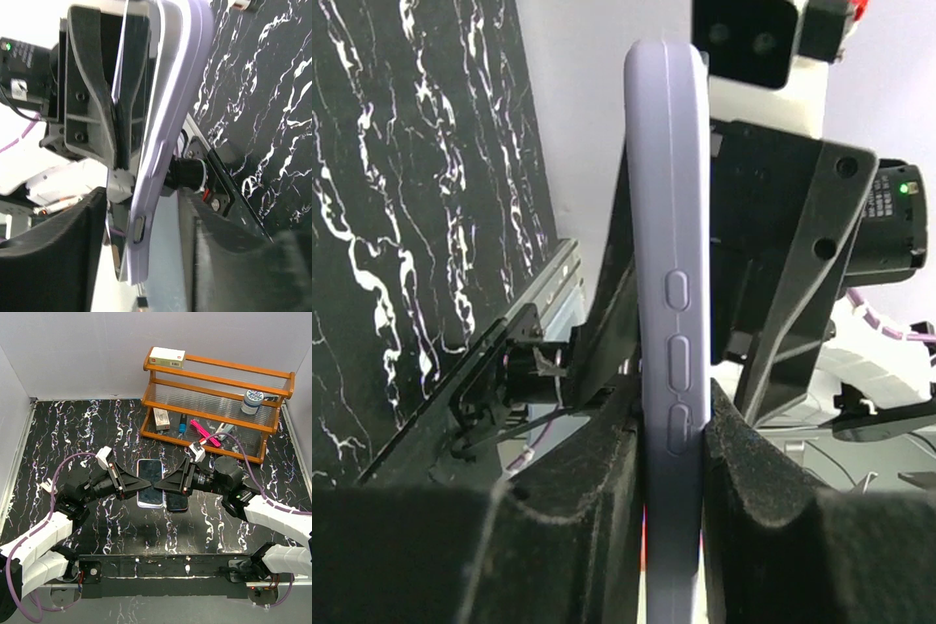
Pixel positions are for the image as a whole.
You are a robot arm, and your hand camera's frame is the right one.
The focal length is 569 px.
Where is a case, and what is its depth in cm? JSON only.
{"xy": [669, 257], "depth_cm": 9.2}
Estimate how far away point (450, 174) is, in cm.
47.4
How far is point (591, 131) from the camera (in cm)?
72.4
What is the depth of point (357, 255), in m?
0.35
